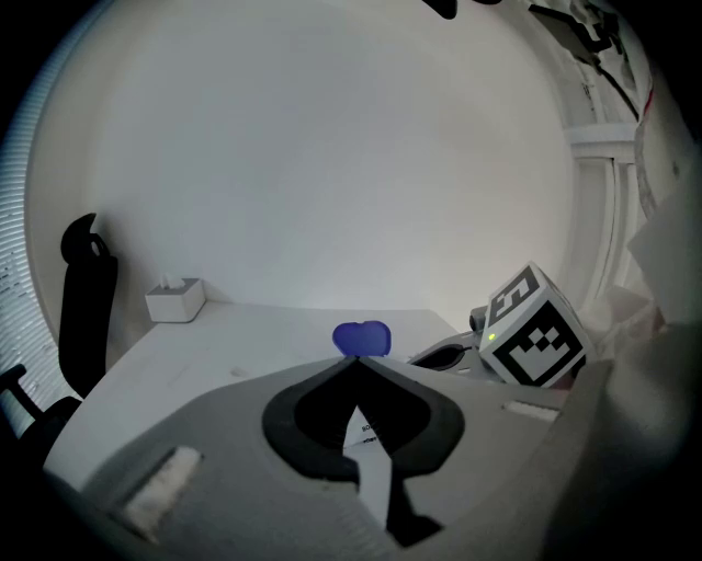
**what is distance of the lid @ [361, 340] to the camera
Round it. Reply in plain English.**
The z-distance from the camera to the lid @ [361, 340] is 25 centimetres.

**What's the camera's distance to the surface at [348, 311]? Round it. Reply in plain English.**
The estimated depth of the surface at [348, 311] from the camera is 45 centimetres.

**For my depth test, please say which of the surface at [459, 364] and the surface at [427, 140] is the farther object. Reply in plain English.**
From the camera's viewpoint, the farther of the surface at [459, 364] and the surface at [427, 140] is the surface at [427, 140].

